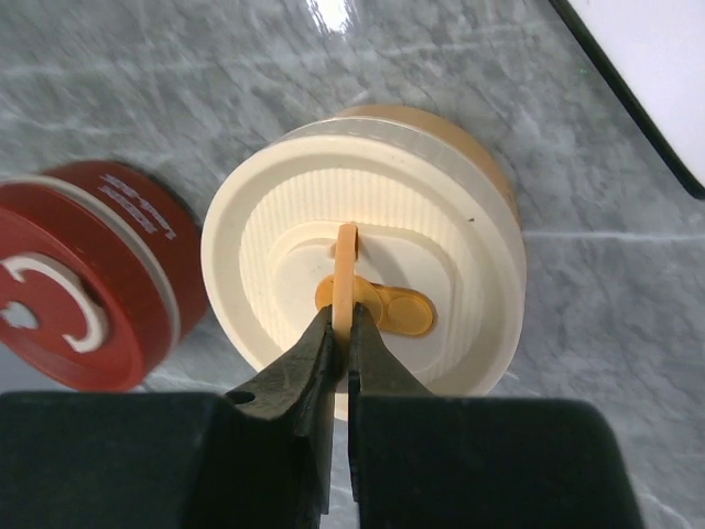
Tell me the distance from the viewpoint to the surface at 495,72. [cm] From where the picture was taken, the surface at 495,72 is about 15.9 cm away.
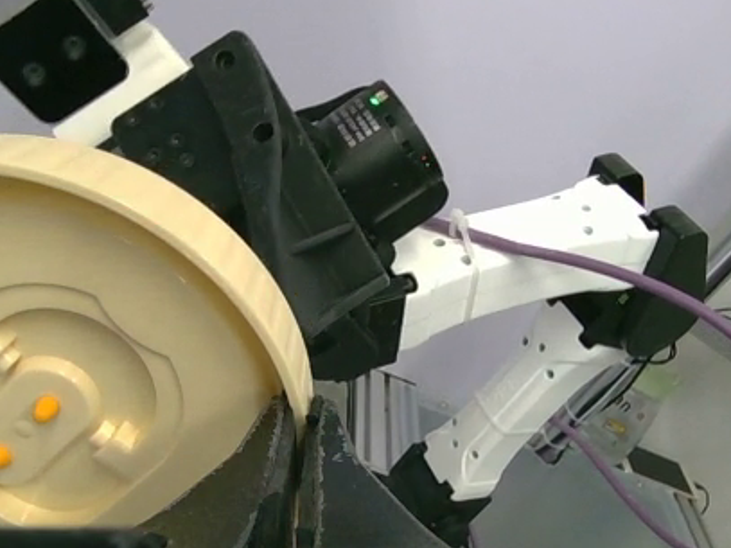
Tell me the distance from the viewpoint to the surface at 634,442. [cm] From where the picture was taken, the surface at 634,442 is about 103.4 cm away.
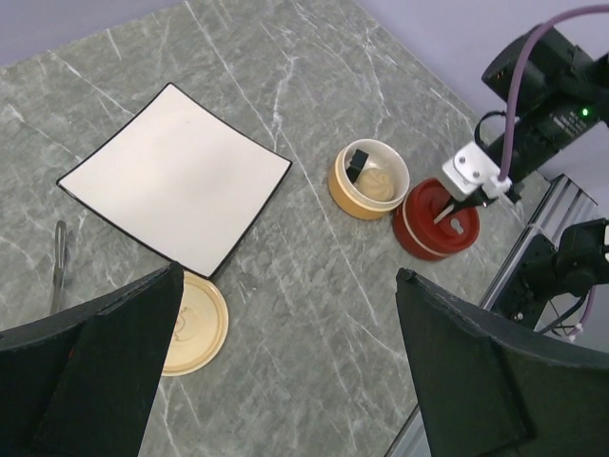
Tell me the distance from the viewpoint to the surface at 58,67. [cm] From where the picture was taken, the surface at 58,67 is about 51.6 cm away.
